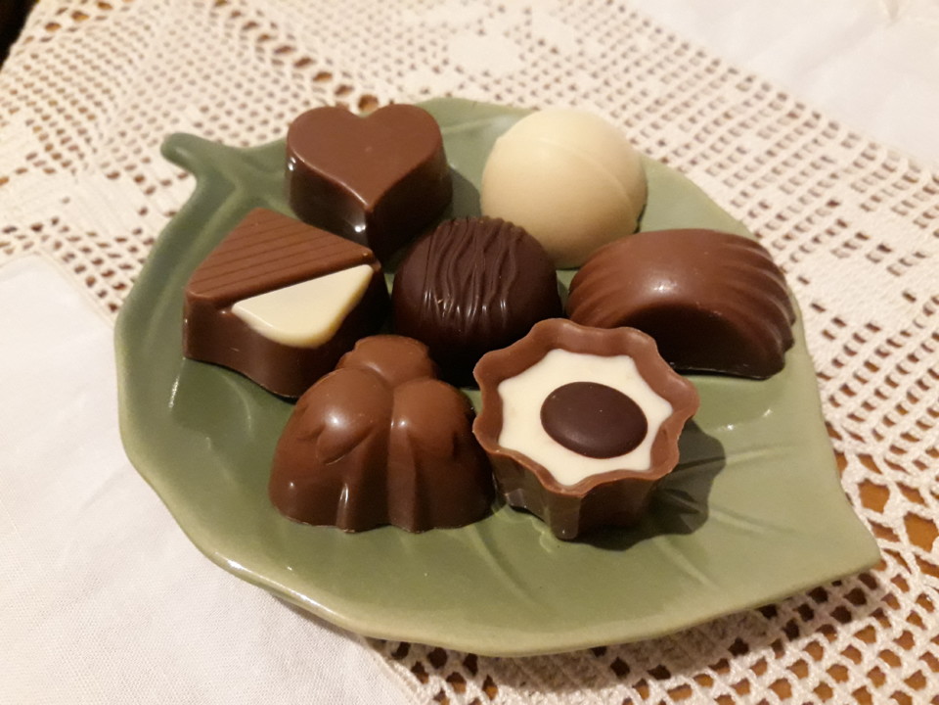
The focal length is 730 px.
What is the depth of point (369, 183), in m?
0.134
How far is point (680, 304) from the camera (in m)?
0.117
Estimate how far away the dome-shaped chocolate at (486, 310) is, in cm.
12.5
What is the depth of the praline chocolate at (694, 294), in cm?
12.5
